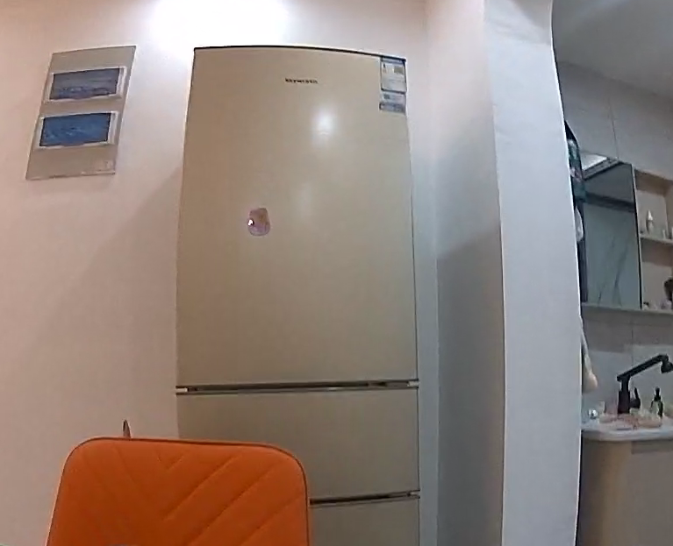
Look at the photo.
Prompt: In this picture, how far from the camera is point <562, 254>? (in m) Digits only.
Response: 1.38

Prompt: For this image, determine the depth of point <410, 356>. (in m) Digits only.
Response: 1.17

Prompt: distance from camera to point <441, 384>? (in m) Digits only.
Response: 1.68

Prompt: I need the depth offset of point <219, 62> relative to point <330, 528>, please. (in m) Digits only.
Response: 0.17

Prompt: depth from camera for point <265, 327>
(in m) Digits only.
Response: 1.13

